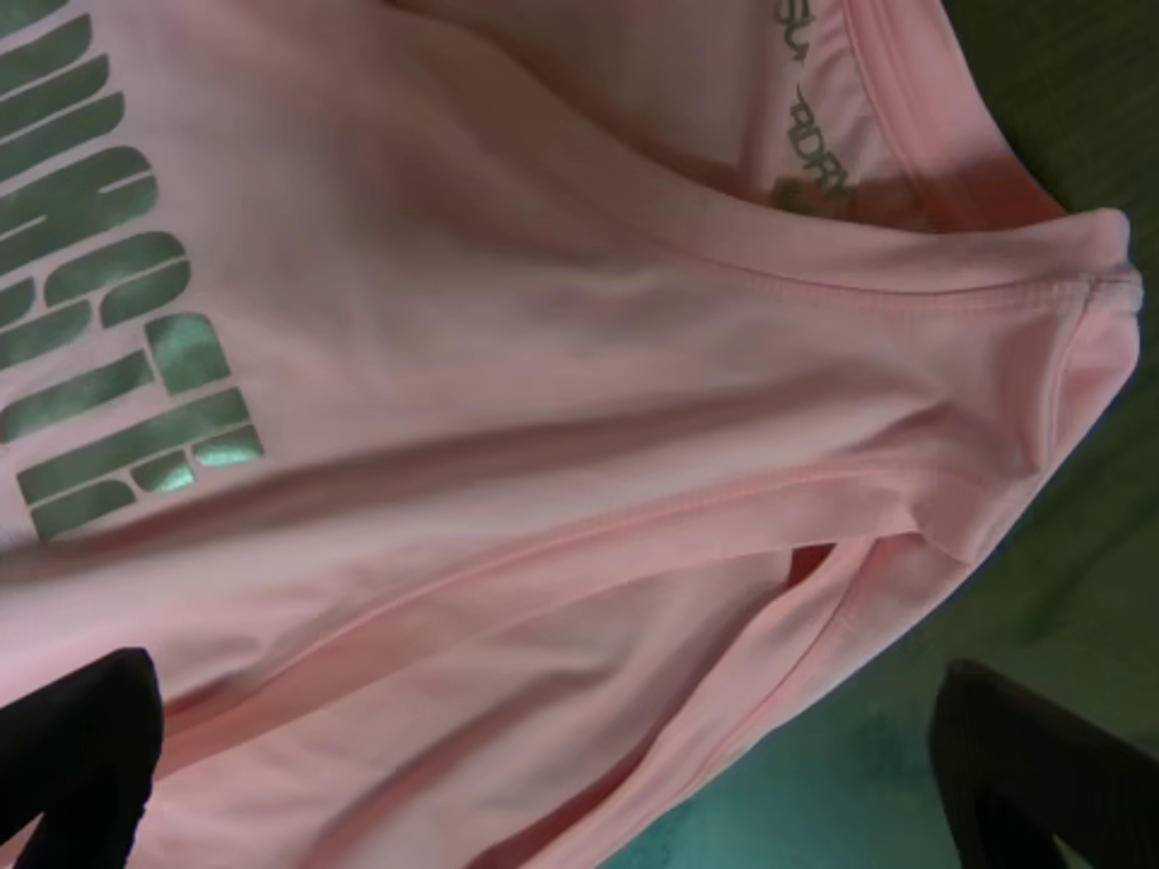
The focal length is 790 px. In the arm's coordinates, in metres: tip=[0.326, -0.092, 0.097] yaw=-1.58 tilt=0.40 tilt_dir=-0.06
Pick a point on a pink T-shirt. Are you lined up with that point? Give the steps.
Pink T-shirt: at (348, 375)
Spot straight below the gripper: (537, 558)
Offset right in the image ≈ -0.048 m
Offset up in the image ≈ 0.046 m
Image right, in the arm's axes = (cos(yaw), sin(yaw)) = (cos(-1.58), sin(-1.58)) = (-0.009, -1.000)
Image up, in the arm's axes = (-sin(yaw), cos(yaw)) = (1.000, -0.009)
Move = offset right · image right + offset up · image up = -0.048 · (-0.009, -1.000) + 0.046 · (1.000, -0.009) = (0.046, 0.048) m
Target = tip + move = (0.326, -0.092) + (0.046, 0.048) = (0.372, -0.044) m
Length of the move = √(0.046² + 0.048²) = 0.066 m
Lined up (within 0.02 m)? 0.066 ≥ 0.02, so no
